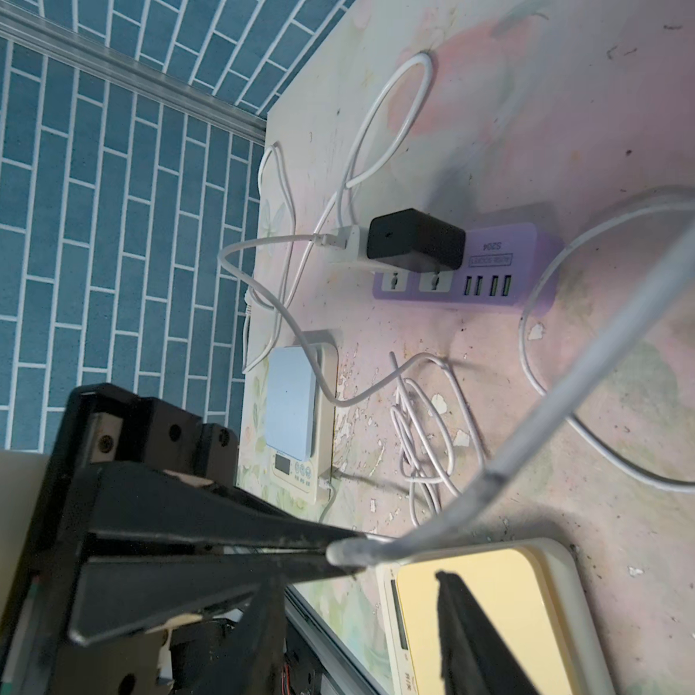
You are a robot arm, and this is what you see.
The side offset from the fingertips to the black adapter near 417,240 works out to 4cm to the right.
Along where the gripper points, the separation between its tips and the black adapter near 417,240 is 20cm.
